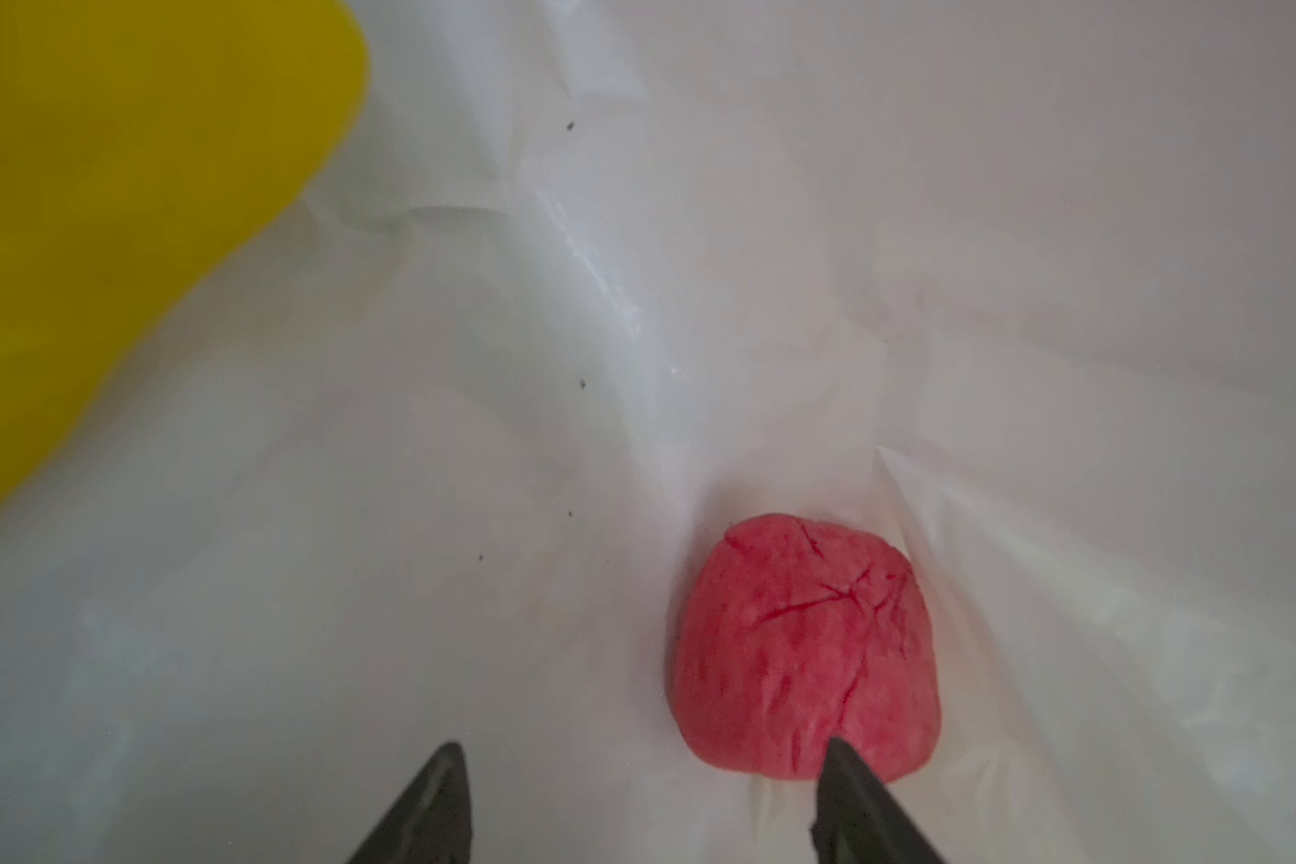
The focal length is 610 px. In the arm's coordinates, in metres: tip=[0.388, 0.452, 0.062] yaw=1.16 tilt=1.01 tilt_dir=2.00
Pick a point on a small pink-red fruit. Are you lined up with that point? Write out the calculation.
Small pink-red fruit: at (810, 650)
Spot straight below the gripper: (457, 722)
Gap right in the picture ≈ 0.067 m
Gap up in the picture ≈ 0.011 m
Picture right, in the arm's axes = (cos(yaw), sin(yaw)) = (cos(1.16), sin(1.16)) = (0.399, 0.917)
Picture up, in the arm's axes = (-sin(yaw), cos(yaw)) = (-0.917, 0.399)
Move = gap right × picture right + gap up × picture up = 0.067 × (0.399, 0.917) + 0.011 × (-0.917, 0.399) = (0.017, 0.066) m
Goal = tip + move = (0.388, 0.452) + (0.017, 0.066) = (0.405, 0.518) m
Length of the move = √(0.017² + 0.066²) = 0.068 m
Lined up (within 0.02 m)? 0.068 ≥ 0.02, so no
